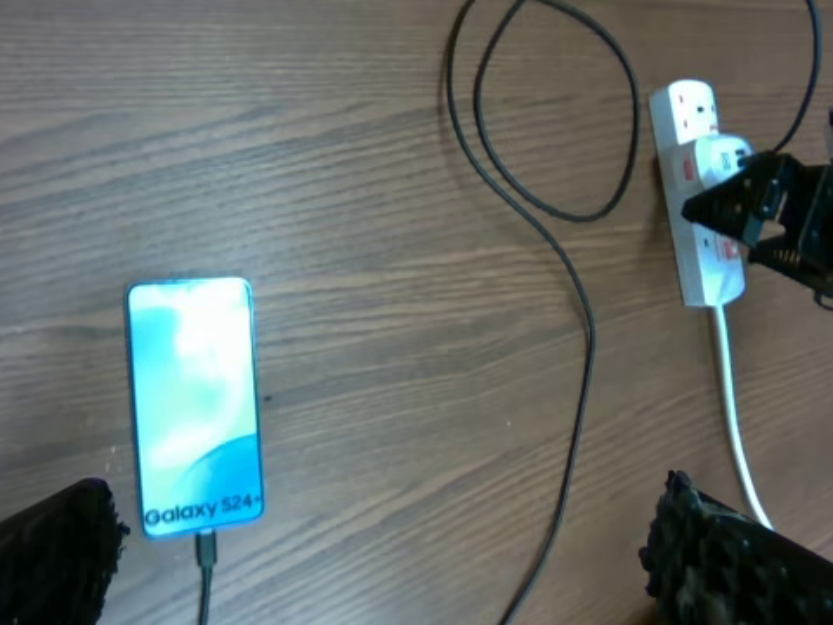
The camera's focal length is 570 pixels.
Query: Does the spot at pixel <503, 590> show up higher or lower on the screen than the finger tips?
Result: lower
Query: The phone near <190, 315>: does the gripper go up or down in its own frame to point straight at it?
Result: down
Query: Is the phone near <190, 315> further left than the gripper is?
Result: yep
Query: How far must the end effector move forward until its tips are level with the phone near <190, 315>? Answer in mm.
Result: 246 millimeters
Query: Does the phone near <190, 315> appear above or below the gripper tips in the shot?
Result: above
